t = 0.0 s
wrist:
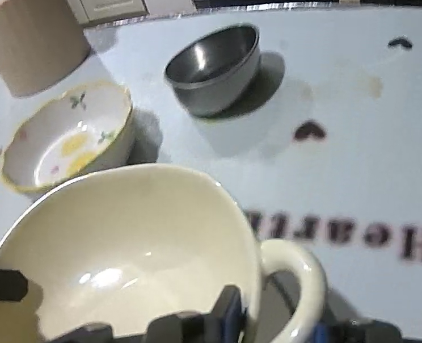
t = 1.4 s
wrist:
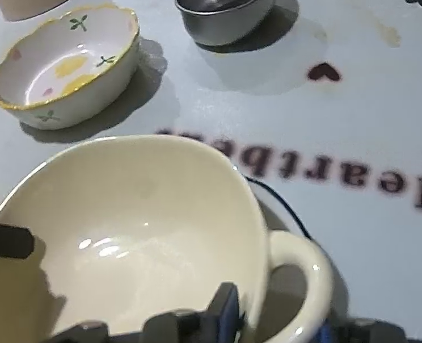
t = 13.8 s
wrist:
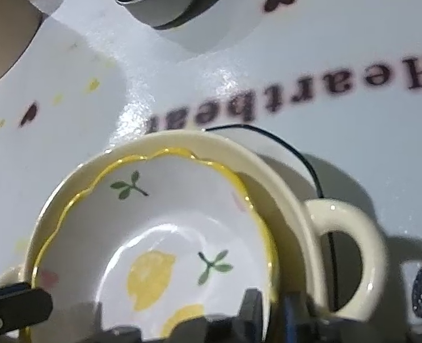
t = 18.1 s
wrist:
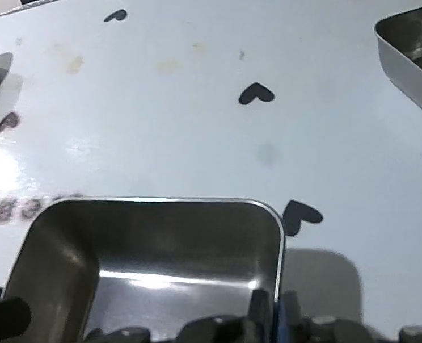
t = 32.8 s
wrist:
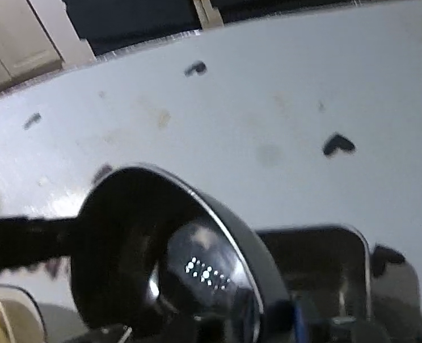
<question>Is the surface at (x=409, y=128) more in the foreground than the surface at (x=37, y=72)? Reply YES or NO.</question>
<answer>YES</answer>
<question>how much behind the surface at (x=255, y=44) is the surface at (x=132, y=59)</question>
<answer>8.4 cm</answer>
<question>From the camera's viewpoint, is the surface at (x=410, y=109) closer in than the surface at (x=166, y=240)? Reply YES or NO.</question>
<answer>NO</answer>
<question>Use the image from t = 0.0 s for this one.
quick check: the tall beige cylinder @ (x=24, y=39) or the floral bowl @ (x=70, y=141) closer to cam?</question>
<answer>The floral bowl</answer>
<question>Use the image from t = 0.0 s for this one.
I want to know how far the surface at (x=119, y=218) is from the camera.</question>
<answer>22.4 cm</answer>
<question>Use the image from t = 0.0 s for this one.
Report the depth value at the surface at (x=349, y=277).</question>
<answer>26.4 cm</answer>
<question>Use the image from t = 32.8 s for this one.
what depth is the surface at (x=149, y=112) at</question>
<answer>46.6 cm</answer>
